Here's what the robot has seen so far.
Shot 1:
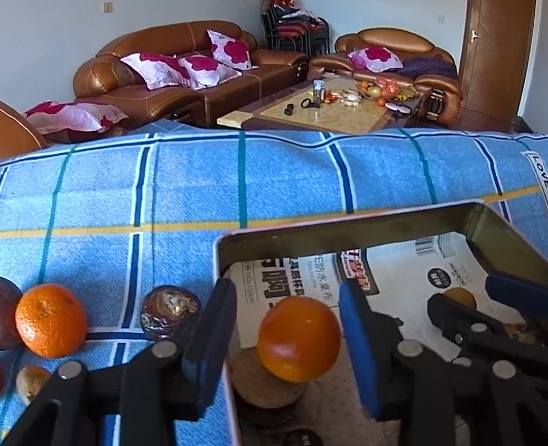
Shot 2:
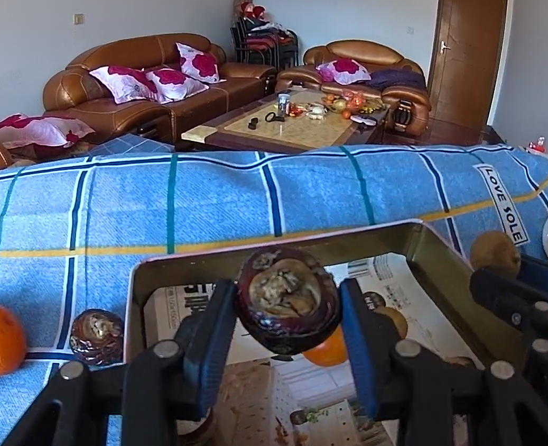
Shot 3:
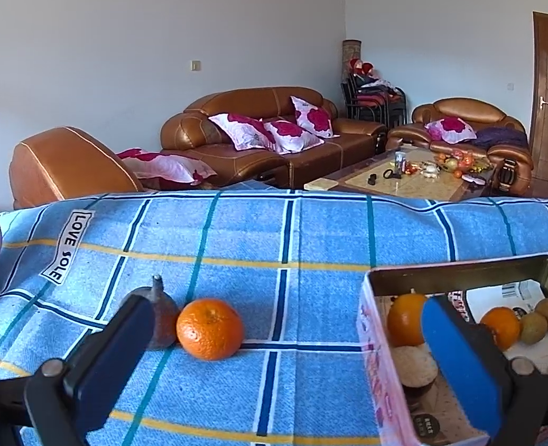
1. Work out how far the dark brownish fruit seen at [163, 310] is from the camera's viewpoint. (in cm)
Depth: 21.1 centimeters.
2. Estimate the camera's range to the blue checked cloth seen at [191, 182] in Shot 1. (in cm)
The depth is 23.6 centimeters.
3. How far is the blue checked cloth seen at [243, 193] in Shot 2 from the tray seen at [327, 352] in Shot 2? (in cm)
Looks like 13.2 centimeters.
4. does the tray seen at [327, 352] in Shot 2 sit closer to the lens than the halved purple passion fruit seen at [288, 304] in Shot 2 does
No
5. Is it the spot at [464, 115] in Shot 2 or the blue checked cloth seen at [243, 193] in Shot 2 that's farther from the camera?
The spot at [464, 115] in Shot 2 is deeper.
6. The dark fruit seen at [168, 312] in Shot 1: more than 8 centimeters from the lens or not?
Yes
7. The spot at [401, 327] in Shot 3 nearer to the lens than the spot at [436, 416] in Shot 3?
No
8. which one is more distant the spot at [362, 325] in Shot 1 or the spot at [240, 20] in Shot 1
the spot at [240, 20] in Shot 1
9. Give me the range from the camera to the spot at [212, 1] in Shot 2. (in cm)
Roughly 316.2 centimeters.
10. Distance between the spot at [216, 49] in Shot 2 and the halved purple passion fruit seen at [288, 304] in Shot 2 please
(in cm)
361.8 centimeters or so.
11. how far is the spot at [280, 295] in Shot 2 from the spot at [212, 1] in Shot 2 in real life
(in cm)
412.0 centimeters or so.
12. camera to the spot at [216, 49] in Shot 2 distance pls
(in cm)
311.5 centimeters from the camera.
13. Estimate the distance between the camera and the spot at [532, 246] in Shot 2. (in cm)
Roughly 24.9 centimeters from the viewpoint.
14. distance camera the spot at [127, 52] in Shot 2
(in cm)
About 214.9 centimeters.
